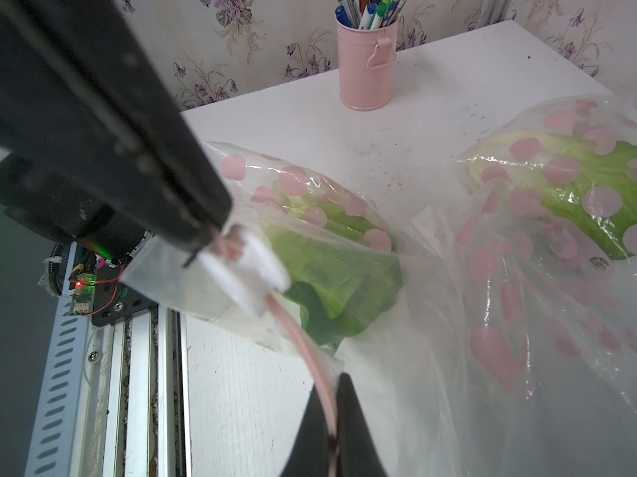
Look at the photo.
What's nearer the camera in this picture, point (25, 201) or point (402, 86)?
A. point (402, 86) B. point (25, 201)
B. point (25, 201)
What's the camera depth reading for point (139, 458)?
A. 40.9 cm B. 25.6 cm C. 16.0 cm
B. 25.6 cm
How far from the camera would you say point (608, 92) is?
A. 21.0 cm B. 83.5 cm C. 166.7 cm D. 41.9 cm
D. 41.9 cm
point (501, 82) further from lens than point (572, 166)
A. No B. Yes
B. Yes
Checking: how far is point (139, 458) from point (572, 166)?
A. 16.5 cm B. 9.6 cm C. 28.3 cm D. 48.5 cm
D. 48.5 cm
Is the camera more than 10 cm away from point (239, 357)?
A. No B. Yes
B. Yes
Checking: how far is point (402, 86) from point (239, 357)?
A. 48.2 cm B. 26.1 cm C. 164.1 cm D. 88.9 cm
A. 48.2 cm
